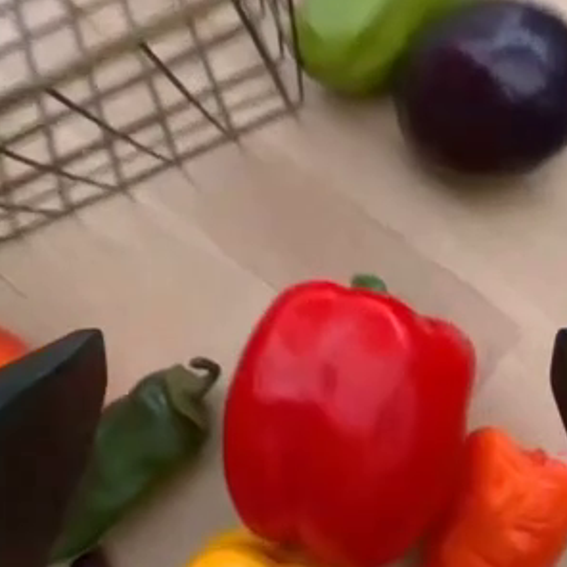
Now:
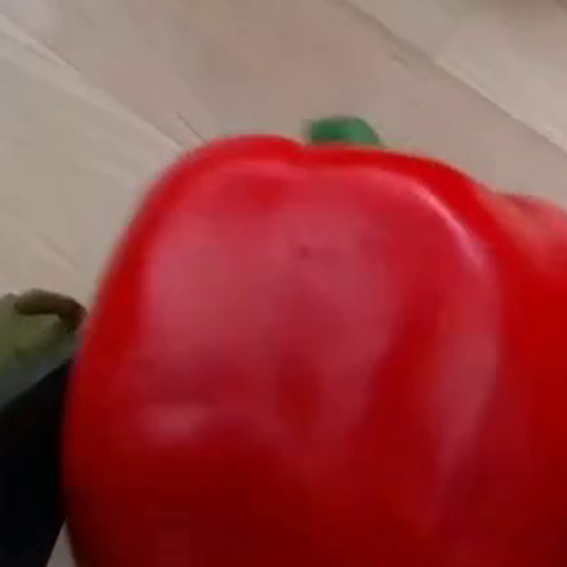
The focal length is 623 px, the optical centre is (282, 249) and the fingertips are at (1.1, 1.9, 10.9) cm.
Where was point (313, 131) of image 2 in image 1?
[353, 280]
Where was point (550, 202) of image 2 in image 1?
[449, 321]
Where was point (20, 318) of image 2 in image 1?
[189, 371]
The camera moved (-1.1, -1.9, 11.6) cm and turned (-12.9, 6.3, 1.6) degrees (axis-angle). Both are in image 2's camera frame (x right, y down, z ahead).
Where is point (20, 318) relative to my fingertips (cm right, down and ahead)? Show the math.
Match in image 1: (189, 371)
Lens distortion: small
Without the rotation = (189, 371) rotated by (12.9, -6.3, -1.6) degrees = (121, 234)
Shift in x = 121 - 20 = 101 px
Pixels from centre = 121 - 282 = -161 px
Depth = (focal length * move right - pixels from centre * move ahead) / shift = (623 * (-1.1) - (-161) * 11.6) / 101 = (-685.3 - (-1867.6)) / 101 = 1182.3 / 101 = 11.7 cm
Right of the camera = (x - centre x) * depth / focal length = (20 - 282) * 11.7 / 623 = -4.9 cm
Down from the camera = (y - centre y) * depth / focal length = (318 - 249) * 11.7 / 623 = 1.3 cm
From the fingertips = (right, down, depth) - fingertips = (-4.9, 1.3, 11.7) - (1.1, 1.9, 10.9) = (-6.0, -0.6, 0.8) cm
Between the fingers? no
